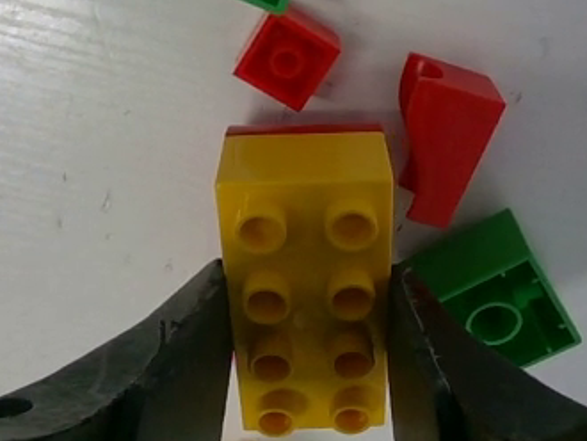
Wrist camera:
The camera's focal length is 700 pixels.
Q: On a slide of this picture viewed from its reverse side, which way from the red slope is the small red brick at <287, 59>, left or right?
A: right
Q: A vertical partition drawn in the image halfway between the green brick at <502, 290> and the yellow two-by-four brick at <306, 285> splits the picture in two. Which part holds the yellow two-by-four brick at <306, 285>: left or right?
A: left
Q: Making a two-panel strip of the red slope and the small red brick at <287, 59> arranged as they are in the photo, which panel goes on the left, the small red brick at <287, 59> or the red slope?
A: the small red brick
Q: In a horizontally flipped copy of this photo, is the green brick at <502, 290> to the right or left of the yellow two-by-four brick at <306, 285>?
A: left
